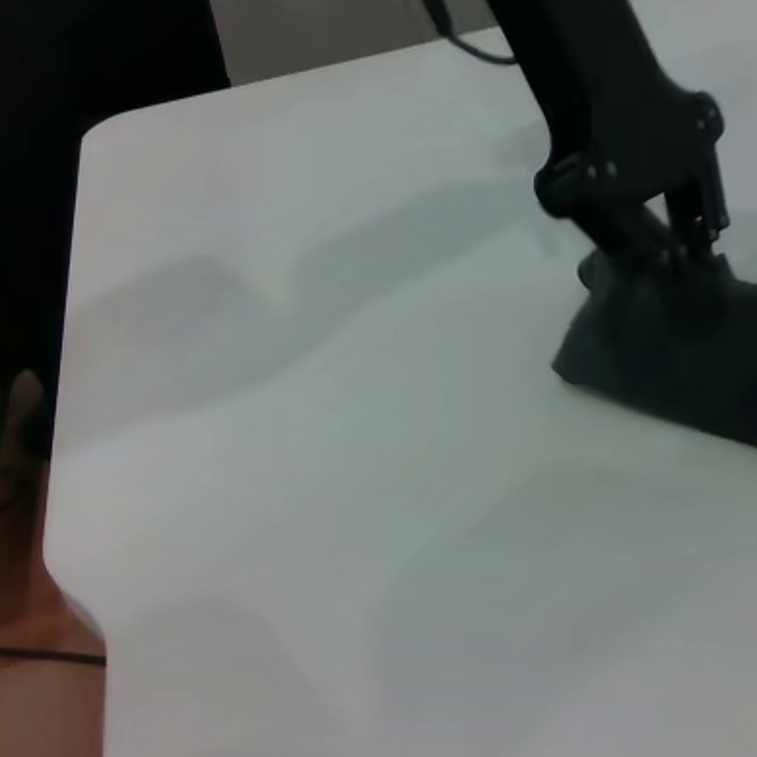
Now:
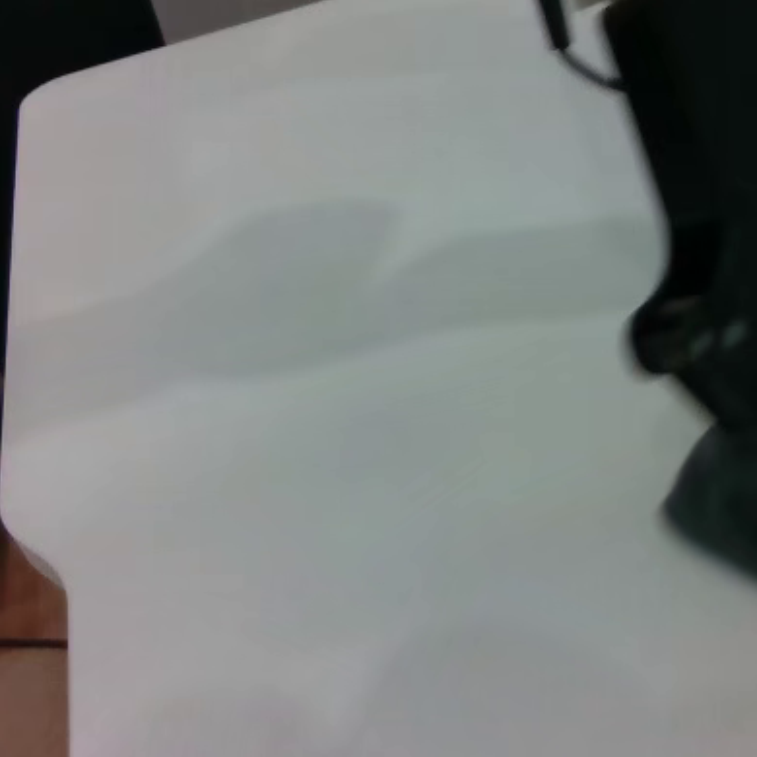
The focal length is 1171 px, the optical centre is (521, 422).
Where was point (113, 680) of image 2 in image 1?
[146, 736]
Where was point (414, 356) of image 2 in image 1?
[459, 421]
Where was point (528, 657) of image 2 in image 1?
[560, 743]
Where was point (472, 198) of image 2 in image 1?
[523, 263]
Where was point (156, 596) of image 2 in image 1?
[192, 652]
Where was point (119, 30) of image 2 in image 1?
[178, 58]
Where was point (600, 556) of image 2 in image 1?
[636, 642]
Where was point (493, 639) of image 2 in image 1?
[526, 722]
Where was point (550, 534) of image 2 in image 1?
[587, 616]
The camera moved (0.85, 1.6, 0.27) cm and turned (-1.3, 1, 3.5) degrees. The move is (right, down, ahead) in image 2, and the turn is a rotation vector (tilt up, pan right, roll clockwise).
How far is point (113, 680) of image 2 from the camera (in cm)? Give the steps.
Match in image 1: (146, 736)
Lens distortion: small
With the camera's turn undone = (146, 736) rotated by (1.3, -1, -3.5) degrees = (145, 732)
Disparity in y = 732 − 680 = 52 px
Pixels from centre = 732 − 422 = 310 px
Depth = (focal length × move down − pixels from centre × move ahead) ÷ disparity = (1171 × 1.6 − 310 × 0.27) ÷ 52 = (1873.6 − 83.7) ÷ 52 = 1789.9 ÷ 52 = 34.4 cm
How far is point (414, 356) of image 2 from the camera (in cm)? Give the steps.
Match in image 1: (459, 421)
Lens distortion: small
With the camera's turn undone = (459, 421) rotated by (1.3, -1, -3.5) degrees = (438, 399)
Disparity in y = 399 − 356 = 43 px
Pixels from centre = 399 − 422 = -23 px
Depth = (focal length × move down − pixels from centre × move ahead) ÷ disparity = (1171 × 1.6 − (-23) × 0.27) ÷ 43 = (1873.6 − (-6.21)) ÷ 43 = 1879.81 ÷ 43 = 43.7 cm
